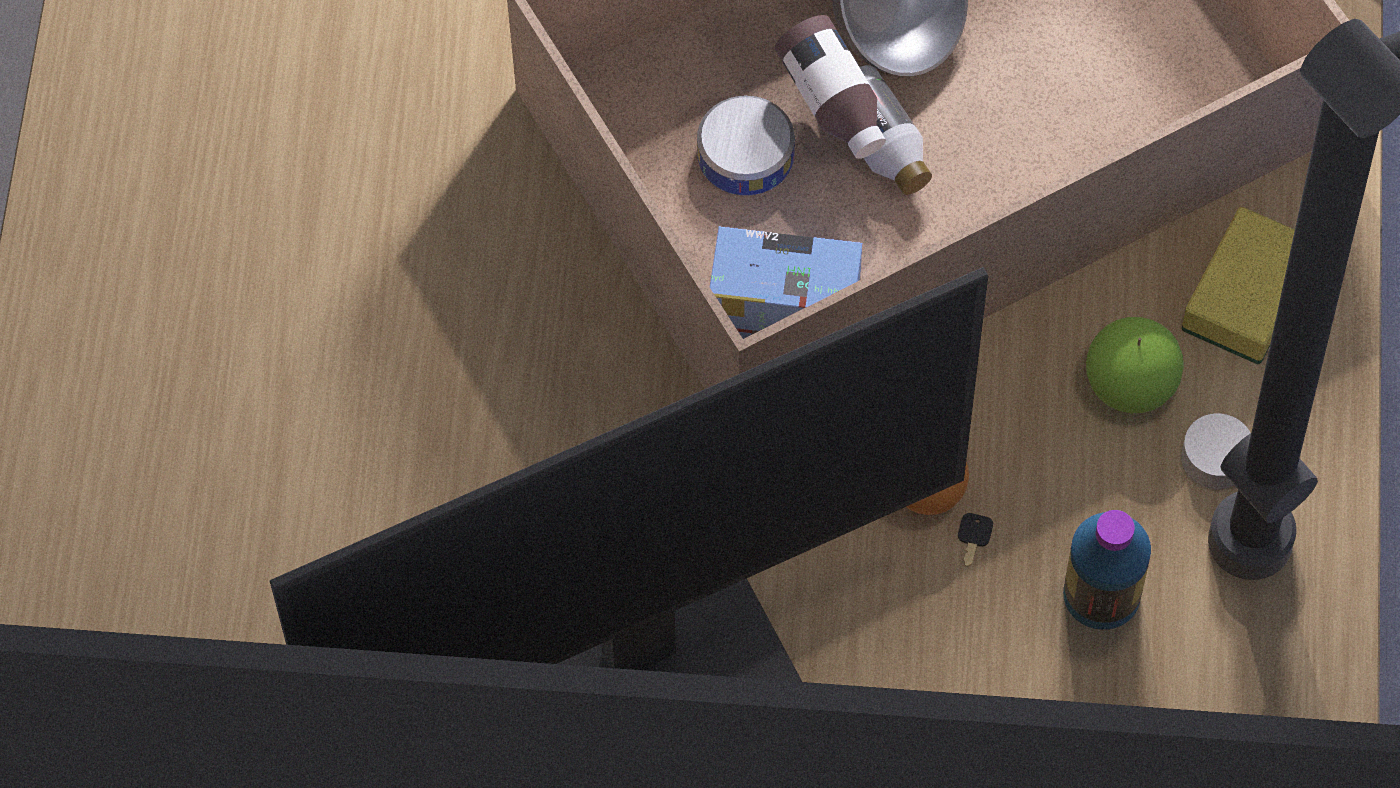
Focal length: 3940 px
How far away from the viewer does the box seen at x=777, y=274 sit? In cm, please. 331 cm
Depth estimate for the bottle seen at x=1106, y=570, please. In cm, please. 316 cm
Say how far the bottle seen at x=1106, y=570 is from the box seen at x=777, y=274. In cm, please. 39 cm
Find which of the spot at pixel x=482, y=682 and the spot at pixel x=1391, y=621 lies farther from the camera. The spot at pixel x=1391, y=621
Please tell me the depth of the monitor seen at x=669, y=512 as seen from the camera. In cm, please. 296 cm
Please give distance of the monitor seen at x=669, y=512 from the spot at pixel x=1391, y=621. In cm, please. 120 cm
